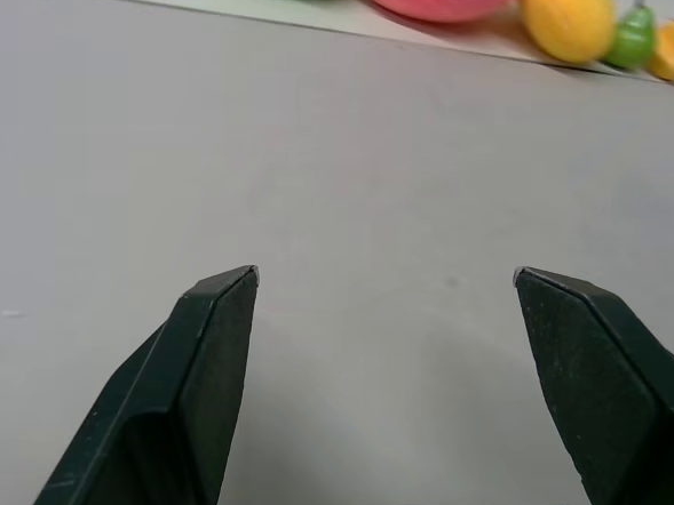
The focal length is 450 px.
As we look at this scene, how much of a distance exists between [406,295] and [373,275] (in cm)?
1.3

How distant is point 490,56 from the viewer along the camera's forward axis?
27.9 centimetres

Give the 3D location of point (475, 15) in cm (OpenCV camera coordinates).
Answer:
(8.5, -14.6, 27.0)

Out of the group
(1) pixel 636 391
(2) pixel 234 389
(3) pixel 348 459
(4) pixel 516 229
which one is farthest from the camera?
(4) pixel 516 229

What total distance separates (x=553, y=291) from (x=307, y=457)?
0.208ft

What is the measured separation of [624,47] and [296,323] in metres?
0.299

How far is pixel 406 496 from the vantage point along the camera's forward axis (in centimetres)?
9.8

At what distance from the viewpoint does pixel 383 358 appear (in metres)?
0.123

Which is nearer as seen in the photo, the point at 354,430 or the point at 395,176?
the point at 354,430

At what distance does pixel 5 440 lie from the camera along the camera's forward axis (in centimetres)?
9.6

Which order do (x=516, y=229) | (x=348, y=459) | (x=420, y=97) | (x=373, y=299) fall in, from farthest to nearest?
(x=420, y=97)
(x=516, y=229)
(x=373, y=299)
(x=348, y=459)

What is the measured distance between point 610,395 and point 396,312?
74 mm

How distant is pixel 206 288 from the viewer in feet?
0.267

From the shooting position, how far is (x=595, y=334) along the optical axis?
0.070m

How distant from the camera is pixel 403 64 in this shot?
249 mm

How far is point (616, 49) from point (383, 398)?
29.9cm

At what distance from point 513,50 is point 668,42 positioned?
0.368 ft

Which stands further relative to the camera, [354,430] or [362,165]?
[362,165]

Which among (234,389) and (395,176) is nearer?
(234,389)

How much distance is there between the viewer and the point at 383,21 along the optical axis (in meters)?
0.280

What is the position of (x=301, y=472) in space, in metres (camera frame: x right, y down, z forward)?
(-0.008, 0.048, 0.097)

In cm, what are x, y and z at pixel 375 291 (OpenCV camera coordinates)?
(1.2, 1.2, 14.2)

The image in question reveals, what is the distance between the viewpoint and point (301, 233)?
0.153 meters
